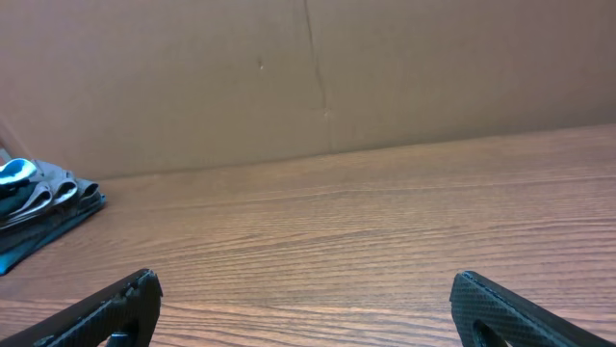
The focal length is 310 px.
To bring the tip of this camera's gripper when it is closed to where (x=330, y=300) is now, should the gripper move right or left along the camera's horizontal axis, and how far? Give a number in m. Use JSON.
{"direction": "right", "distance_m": 0.026}

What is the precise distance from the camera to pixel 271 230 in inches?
17.61

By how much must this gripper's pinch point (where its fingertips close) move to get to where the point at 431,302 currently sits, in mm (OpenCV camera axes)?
(119, 87, 195)

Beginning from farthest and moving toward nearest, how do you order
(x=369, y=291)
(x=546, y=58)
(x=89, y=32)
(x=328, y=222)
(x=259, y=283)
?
(x=89, y=32) > (x=546, y=58) > (x=328, y=222) > (x=259, y=283) > (x=369, y=291)

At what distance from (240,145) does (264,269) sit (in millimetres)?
354

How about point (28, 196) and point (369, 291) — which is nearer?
point (369, 291)

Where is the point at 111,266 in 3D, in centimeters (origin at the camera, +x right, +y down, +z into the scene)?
(-28.2, 13.7, 45.0)

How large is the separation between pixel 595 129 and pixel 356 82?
1.313 ft

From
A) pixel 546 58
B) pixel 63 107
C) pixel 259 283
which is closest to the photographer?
pixel 259 283

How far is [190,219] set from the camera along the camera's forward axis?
527 millimetres

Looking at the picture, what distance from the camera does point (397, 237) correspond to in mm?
379

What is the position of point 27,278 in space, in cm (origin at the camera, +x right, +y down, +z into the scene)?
(-42.2, 16.1, 47.1)

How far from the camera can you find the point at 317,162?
0.62 meters

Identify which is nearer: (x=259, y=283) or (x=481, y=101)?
(x=259, y=283)

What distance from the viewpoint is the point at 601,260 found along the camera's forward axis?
0.29 meters

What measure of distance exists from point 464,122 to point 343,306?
0.43 m

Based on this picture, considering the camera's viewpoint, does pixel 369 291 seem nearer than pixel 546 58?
Yes

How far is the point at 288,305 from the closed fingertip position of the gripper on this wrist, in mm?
250

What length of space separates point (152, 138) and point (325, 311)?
0.58 meters

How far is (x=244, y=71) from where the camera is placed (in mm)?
582

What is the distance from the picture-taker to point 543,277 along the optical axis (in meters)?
0.29

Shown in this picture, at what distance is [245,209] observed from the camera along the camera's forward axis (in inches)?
20.34

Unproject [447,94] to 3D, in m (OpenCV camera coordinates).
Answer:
(0.252, -0.137, 0.552)

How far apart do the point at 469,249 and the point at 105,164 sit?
819 millimetres

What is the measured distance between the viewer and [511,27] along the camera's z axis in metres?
0.48

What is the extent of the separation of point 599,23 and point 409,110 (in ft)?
0.96

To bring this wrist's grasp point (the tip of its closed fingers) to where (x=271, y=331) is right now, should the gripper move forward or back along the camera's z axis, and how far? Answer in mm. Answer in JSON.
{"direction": "forward", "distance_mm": 204}
